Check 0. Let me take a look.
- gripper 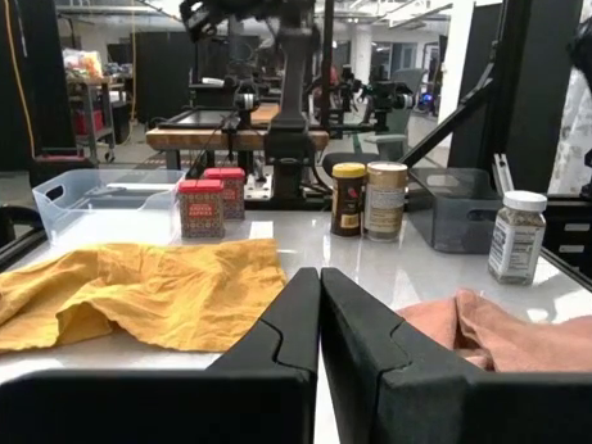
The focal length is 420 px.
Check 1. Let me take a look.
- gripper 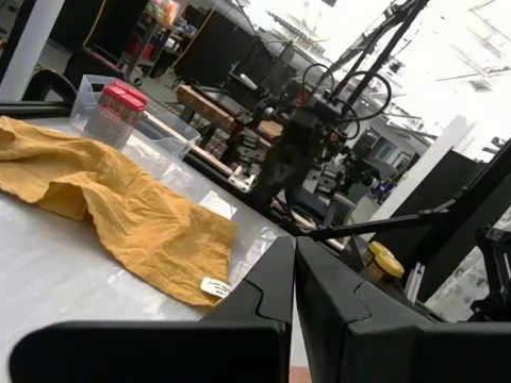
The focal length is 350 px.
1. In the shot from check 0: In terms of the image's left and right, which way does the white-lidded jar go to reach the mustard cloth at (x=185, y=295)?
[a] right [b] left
[b]
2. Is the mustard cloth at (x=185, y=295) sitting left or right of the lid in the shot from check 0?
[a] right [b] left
[b]
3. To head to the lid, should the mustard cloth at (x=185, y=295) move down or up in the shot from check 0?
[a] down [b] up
[b]
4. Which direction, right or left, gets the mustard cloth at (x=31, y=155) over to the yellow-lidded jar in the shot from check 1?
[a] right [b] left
[a]
